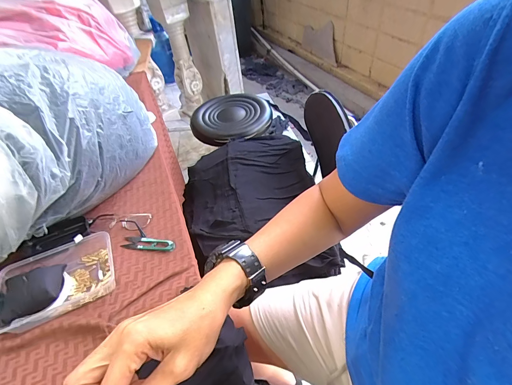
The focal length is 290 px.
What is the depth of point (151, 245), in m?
0.53
